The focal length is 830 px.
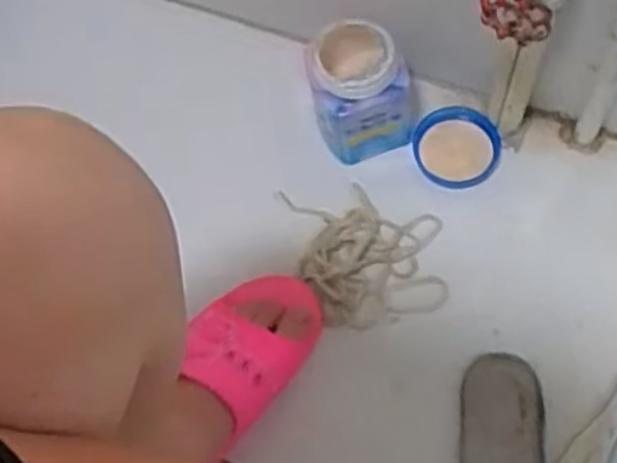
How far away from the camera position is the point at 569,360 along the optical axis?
0.670 metres

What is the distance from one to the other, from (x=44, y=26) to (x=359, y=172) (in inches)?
14.86

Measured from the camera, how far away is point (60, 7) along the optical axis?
873 mm

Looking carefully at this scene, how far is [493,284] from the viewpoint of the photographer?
2.323 ft

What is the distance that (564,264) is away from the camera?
2.299 feet

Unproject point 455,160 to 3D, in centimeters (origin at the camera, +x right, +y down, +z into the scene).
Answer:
(14.0, -6.8, 77.5)

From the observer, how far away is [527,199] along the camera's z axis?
0.733 meters

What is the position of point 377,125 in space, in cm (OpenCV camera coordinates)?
(6.2, -9.3, 71.5)

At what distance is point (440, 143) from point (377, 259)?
13.6cm

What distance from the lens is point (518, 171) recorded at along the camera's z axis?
746 millimetres

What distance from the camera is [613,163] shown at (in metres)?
0.731

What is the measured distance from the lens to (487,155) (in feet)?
2.489

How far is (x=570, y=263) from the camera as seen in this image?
2.292ft

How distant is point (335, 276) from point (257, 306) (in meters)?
0.070

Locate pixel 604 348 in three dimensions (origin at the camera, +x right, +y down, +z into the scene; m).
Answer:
(0.241, 0.094, 0.664)

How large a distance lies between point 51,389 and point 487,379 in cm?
43.8

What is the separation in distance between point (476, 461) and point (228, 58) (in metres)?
0.462
